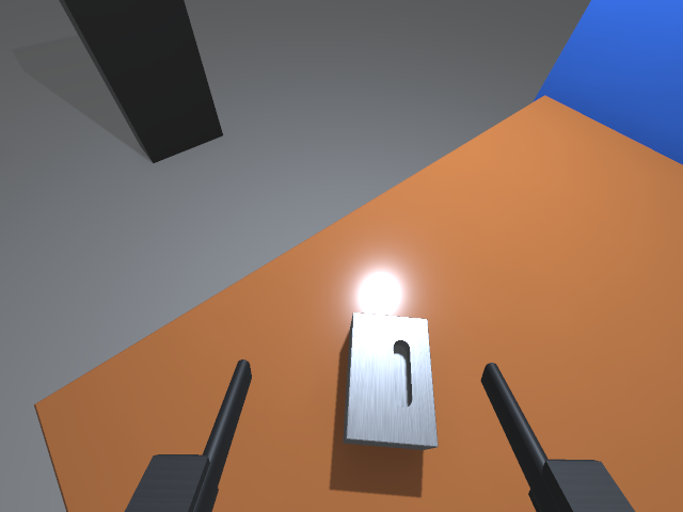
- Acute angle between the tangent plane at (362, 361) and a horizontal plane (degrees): 0
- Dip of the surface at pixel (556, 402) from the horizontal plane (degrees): 0
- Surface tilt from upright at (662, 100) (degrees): 0
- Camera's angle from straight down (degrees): 34
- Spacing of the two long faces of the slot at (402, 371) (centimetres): 1.2
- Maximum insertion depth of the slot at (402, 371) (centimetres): 1.1
